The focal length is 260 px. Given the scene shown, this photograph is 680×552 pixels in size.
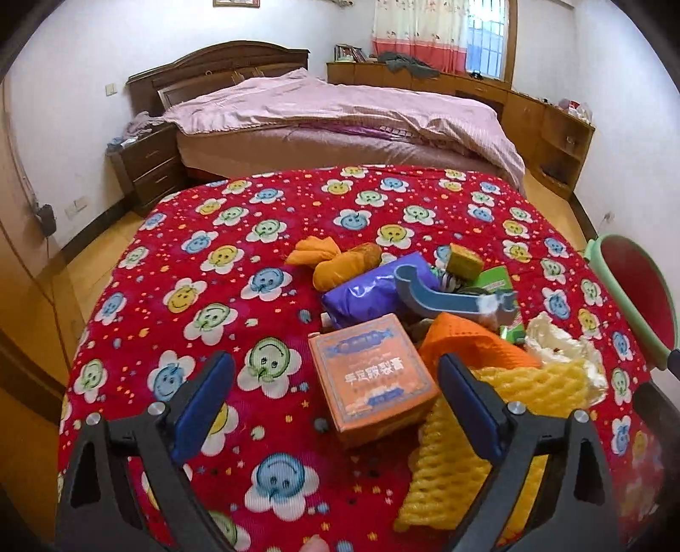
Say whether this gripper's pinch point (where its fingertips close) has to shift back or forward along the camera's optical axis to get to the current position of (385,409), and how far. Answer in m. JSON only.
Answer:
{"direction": "back", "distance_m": 0.038}

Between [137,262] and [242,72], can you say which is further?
[242,72]

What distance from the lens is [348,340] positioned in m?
0.116

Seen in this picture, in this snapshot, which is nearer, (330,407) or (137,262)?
(330,407)

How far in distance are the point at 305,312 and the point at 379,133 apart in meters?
0.873

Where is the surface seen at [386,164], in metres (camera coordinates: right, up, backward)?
(0.172, 0.410, -0.845)

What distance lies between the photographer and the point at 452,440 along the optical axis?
85mm

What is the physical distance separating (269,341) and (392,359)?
8.7 cm

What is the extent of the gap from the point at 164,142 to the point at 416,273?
177.8 centimetres

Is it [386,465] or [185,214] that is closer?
[386,465]

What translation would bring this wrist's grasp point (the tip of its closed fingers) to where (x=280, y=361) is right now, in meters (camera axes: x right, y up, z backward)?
(-0.035, -0.015, -0.024)

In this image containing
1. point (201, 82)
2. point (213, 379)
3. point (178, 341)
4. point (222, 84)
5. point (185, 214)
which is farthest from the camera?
point (222, 84)

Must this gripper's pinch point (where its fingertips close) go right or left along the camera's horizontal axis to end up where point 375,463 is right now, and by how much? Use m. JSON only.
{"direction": "right", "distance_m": 0.020}

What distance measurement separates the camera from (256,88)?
1.584 meters

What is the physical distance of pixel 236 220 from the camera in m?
0.266

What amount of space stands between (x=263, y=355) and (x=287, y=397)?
3.2 cm

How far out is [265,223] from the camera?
0.259 metres

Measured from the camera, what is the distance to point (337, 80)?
2731mm

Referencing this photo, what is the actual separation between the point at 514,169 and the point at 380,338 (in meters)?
0.857

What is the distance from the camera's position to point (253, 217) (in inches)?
10.58

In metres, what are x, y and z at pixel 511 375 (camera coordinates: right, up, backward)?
(0.073, -0.040, -0.087)

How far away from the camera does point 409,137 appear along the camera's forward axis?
0.792 m

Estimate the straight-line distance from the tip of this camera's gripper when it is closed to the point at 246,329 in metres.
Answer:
0.072

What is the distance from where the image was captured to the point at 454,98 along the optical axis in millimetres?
1591

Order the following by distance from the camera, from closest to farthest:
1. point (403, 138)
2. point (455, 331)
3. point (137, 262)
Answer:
point (455, 331)
point (137, 262)
point (403, 138)

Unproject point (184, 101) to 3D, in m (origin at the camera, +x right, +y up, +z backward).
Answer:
(-1.143, 1.341, -1.355)

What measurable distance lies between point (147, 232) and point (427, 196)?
1.167ft
